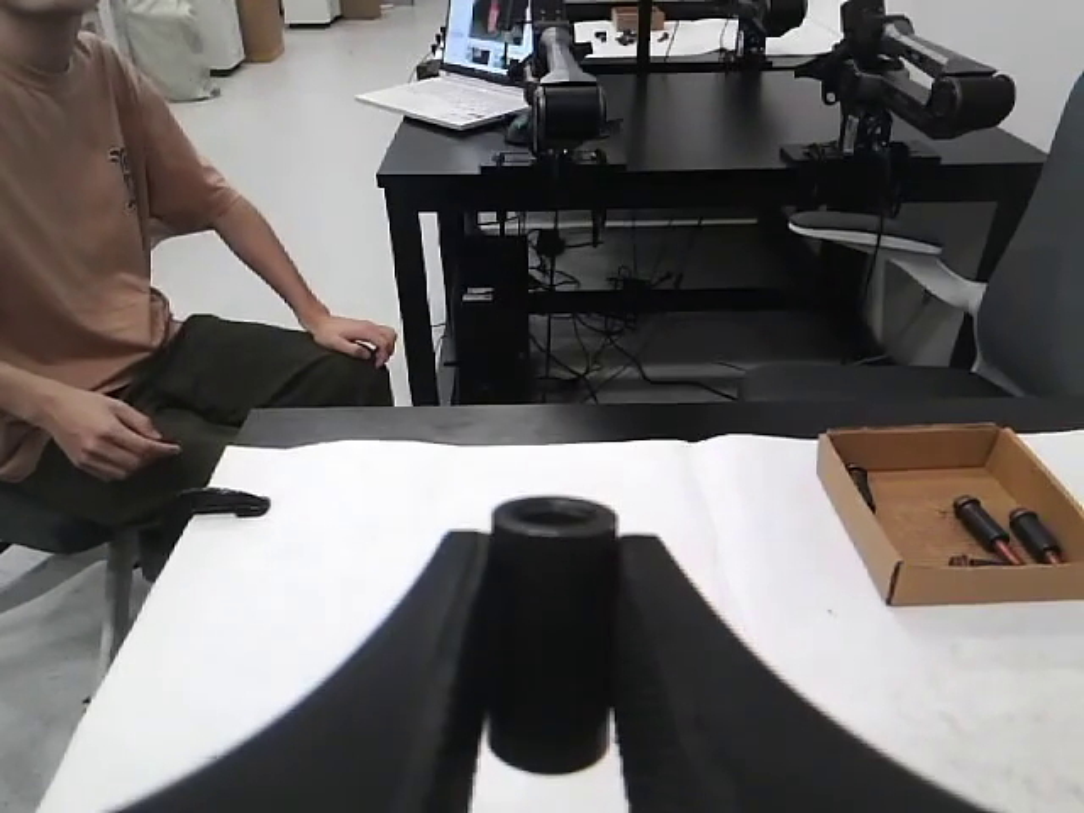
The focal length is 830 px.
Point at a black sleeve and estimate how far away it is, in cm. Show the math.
Position in the image: (551, 651)
Opposite edges: (552, 497), (552, 774)
Size in pixels = 774 − 497 = 277 px
Physical size ≈ 3.6 cm
Distance = focal length × physical size / size in pixels = 830 × 3.6 / 277 = 10.8 cm
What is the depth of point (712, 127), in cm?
166.8
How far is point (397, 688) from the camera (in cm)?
7.6
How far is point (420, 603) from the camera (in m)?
0.09
